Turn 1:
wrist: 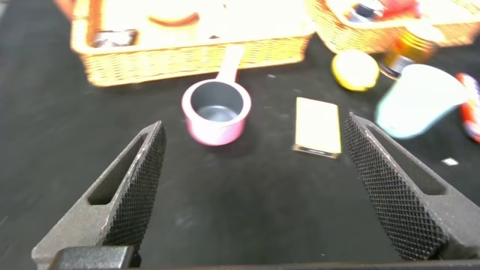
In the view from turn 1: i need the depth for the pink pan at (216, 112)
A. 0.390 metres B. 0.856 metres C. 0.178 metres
A
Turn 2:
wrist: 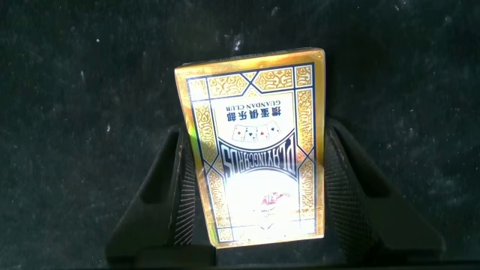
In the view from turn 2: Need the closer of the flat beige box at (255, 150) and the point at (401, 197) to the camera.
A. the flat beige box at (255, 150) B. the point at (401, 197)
B
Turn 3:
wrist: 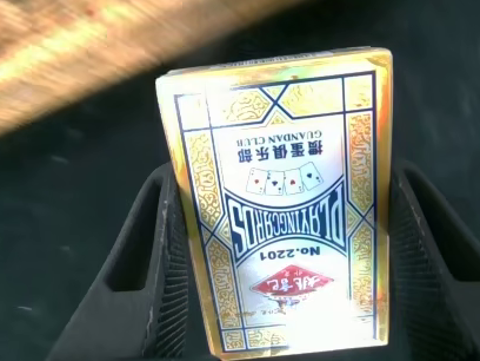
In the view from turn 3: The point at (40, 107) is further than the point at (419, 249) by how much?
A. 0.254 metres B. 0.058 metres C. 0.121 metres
C
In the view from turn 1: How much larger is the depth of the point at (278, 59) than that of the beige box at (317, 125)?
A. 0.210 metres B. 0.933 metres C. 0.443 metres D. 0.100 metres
D
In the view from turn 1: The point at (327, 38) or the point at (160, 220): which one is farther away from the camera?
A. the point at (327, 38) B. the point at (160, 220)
A
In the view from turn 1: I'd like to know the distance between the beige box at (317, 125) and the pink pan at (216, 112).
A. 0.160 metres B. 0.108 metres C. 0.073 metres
A
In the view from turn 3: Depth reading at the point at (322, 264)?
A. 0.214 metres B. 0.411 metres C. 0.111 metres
C
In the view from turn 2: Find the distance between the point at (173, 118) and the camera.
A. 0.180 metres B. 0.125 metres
B
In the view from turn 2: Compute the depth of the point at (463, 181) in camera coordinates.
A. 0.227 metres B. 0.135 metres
B
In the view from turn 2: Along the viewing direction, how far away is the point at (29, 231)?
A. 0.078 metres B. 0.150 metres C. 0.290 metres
B
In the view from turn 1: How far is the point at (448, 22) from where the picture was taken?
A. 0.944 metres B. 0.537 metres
B
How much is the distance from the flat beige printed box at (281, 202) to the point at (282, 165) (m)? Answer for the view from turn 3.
0.011 metres
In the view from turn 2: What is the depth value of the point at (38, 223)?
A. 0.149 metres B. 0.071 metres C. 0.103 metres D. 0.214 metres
A
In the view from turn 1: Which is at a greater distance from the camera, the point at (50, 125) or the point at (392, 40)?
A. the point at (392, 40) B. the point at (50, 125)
A
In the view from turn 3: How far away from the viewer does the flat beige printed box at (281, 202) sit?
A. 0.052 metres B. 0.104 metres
B
